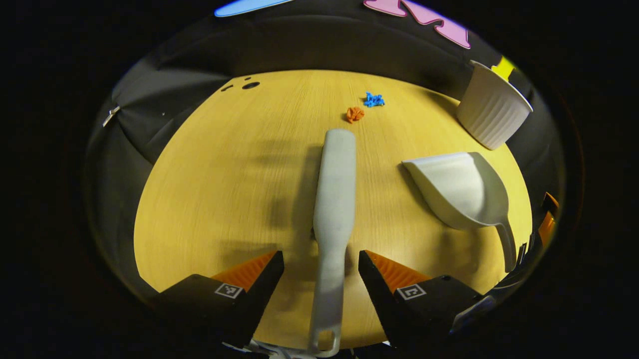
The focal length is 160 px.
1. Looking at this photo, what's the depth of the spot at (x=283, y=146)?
Estimated at 23.4 centimetres.
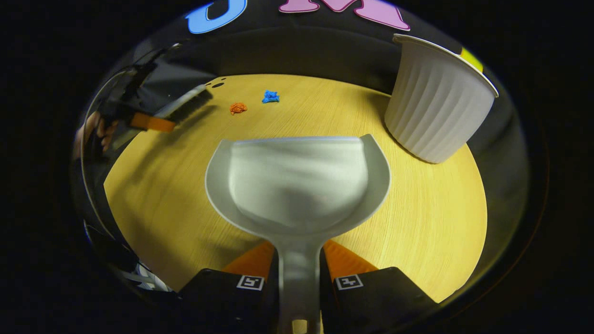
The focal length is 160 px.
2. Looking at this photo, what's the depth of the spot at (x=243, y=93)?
Estimated at 37.4 centimetres.
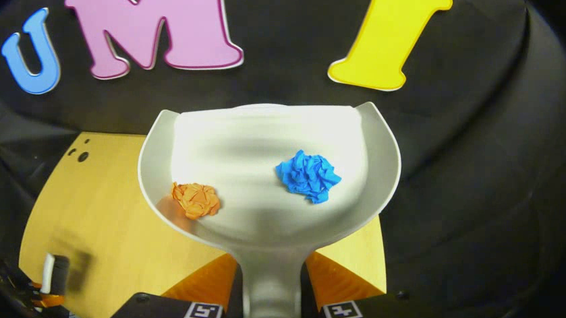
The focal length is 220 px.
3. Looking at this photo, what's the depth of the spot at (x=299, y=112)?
Estimated at 18.8 centimetres.
